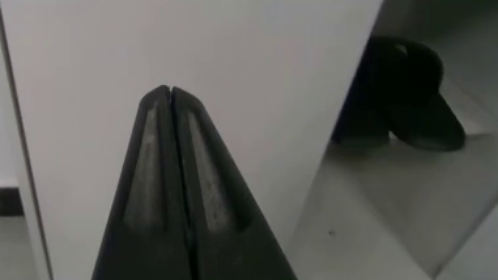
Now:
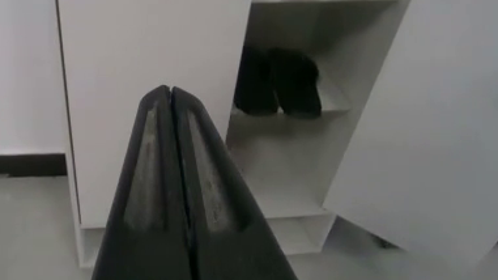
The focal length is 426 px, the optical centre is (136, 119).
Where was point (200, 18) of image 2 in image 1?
out of view
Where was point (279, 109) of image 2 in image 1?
[390, 135]
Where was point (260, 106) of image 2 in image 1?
[358, 132]
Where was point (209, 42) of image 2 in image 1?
[315, 22]
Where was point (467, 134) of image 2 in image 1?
out of view
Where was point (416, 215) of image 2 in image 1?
out of view
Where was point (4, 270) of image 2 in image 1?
out of view
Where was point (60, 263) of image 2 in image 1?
out of view
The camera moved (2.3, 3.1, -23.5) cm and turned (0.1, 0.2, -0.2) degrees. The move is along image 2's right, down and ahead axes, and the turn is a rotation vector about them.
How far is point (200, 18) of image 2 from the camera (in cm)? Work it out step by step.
Match in image 1: out of view, so can't triangulate
Depth ≈ 47.2 cm
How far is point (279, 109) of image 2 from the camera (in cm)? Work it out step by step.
Match in image 1: (390, 135)
Lens distortion: small
Without the rotation = (390, 135) rotated by (-0.1, -0.2, 0.2) degrees = (388, 137)
Shift in x = 388 - 279 = 109 px
Pixels from centre = 388 - 136 = 252 px
Depth = (focal length × move right - pixels from centre × move ahead) / shift = (426 × 2.3 - 252 × (-23.5)) / 109 = (979.8 - (-5922)) / 109 = 6901.8 / 109 = 63.3 cm
